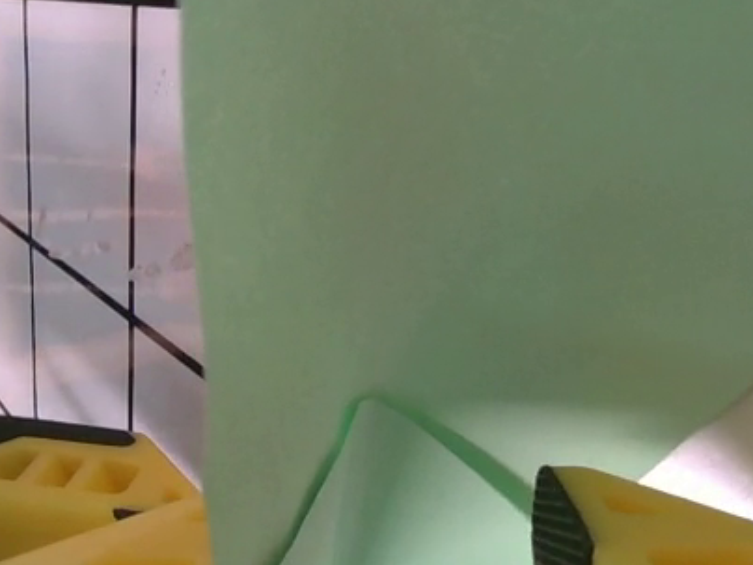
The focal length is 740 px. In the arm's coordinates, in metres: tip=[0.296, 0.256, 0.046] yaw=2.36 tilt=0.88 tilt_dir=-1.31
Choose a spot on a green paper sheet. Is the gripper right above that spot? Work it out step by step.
Green paper sheet: pixel (584, 81)
Going straight down, the gripper lands at: (538, 458)
Error right in the image ≈ 0.007 m
Error up in the image ≈ 0.055 m
Image right, in the arm's axes = (cos(yaw), sin(yaw)) = (cos(2.36), sin(2.36)) = (-0.710, 0.704)
Image up, in the arm's axes = (-sin(yaw), cos(yaw)) = (-0.704, -0.710)
Move = error right × image right + error up × image up = 0.007 × (-0.710, 0.704) + 0.055 × (-0.704, -0.710) = (-0.044, -0.034) m
New position = tip + move = (0.296, 0.256) + (-0.044, -0.034) = (0.252, 0.222) m
Length of the move = √((-0.044)² + (-0.034)²) = 0.056 m
Lined up (within 0.02 m)? 0.056 ≥ 0.02, so no
